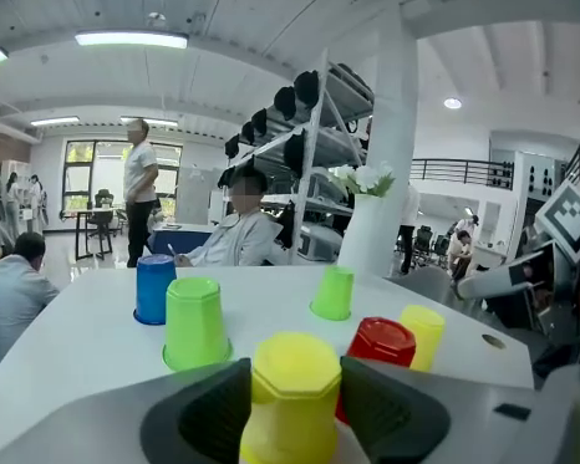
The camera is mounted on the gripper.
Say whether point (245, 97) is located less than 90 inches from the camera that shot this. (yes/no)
No
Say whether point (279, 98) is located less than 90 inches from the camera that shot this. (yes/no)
Yes
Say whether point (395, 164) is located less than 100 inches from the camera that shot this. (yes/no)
Yes
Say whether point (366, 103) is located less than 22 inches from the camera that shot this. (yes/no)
No
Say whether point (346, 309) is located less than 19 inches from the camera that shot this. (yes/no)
Yes
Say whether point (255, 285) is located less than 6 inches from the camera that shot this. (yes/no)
No
